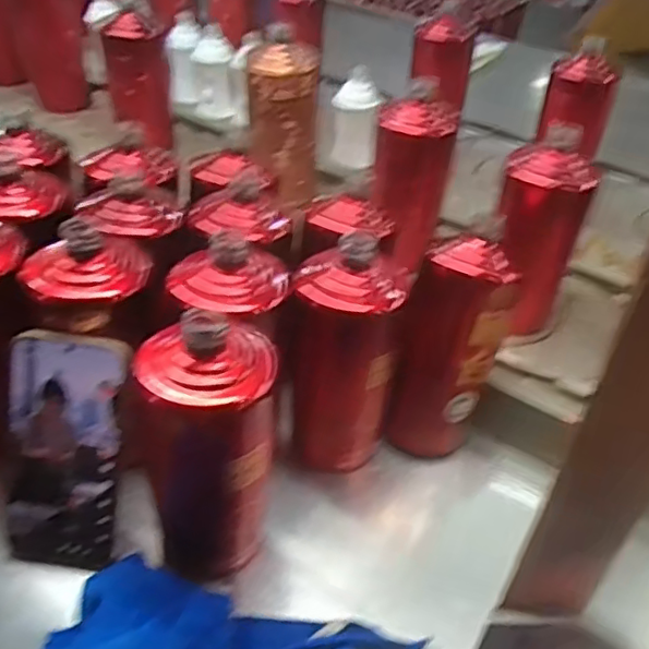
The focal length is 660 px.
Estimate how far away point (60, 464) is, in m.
0.442
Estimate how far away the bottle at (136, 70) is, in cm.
82.2
